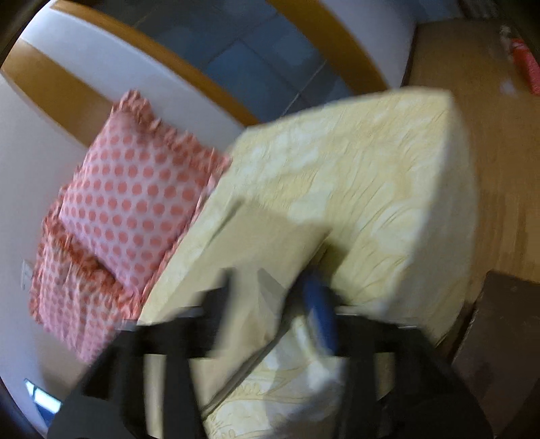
Question: Where in the image can you see a bed? It may not be in the frame, in which case answer 'none'.
Answer: 388,189

Question: What distance is the surface at 110,184 from the camera at? (Unit: cm)
Answer: The camera is 37.6cm from the surface at 110,184.

